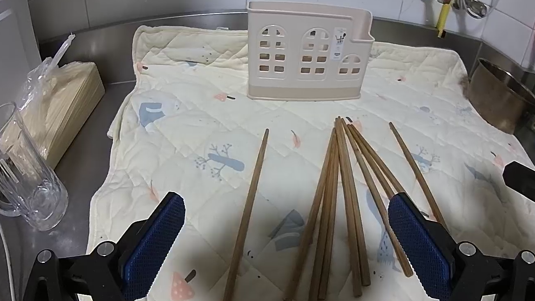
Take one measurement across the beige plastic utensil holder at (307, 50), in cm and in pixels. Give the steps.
Real size ≈ 15.6 cm
Opposite edges: (308, 100), (311, 3)
Size in the image = √((311 − 308)² + (100 − 3)²) = 97 px
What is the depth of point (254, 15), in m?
0.314
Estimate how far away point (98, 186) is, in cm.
24.4
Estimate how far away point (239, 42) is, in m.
0.417
